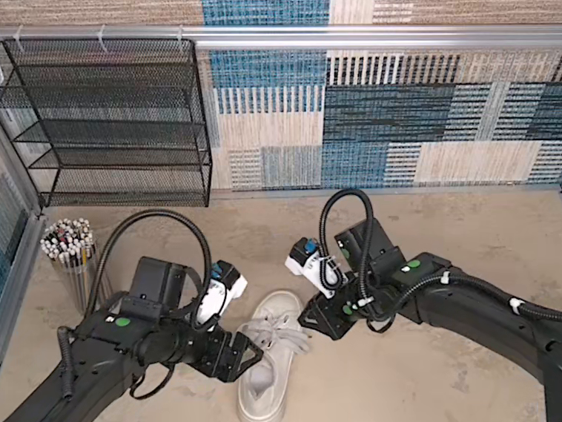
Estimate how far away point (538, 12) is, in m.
0.959
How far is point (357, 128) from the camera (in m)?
1.146
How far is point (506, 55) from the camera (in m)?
1.022
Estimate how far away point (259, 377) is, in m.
0.916
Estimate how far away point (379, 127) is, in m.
1.147
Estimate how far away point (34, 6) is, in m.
0.923
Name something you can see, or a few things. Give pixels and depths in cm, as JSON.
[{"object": "clear tube of coloured pencils", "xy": [70, 245], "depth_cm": 90.5}, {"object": "black wire mesh shelf", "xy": [87, 117], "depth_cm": 110.5}]
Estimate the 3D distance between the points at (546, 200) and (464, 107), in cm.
29.8
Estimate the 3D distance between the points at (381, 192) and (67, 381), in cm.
88.4
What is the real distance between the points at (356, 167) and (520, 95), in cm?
35.2
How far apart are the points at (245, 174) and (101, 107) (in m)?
0.321
